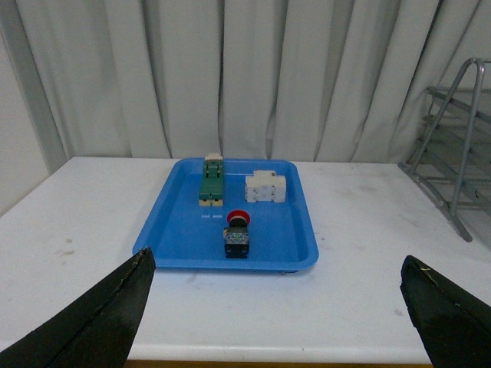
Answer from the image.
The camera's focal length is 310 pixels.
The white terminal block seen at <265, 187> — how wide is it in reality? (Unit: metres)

To fit around the white terminal block seen at <265, 187>, the fingers should spread 0.076 m.

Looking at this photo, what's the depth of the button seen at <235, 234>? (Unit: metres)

The distance between the lens and the button seen at <235, 234> is 0.458 m.

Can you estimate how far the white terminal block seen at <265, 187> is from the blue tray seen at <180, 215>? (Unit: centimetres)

In the real scene, the blue tray seen at <180, 215> and the white terminal block seen at <265, 187> are separated by 16.6 cm, point to point.

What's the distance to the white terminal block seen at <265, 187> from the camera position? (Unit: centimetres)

The white terminal block seen at <265, 187> sits 58.2 cm from the camera.

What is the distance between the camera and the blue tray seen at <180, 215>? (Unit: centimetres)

The distance between the lens and the blue tray seen at <180, 215> is 55.3 cm.

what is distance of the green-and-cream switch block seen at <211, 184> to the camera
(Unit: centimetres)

The camera sees the green-and-cream switch block seen at <211, 184> at a depth of 59.6 cm.

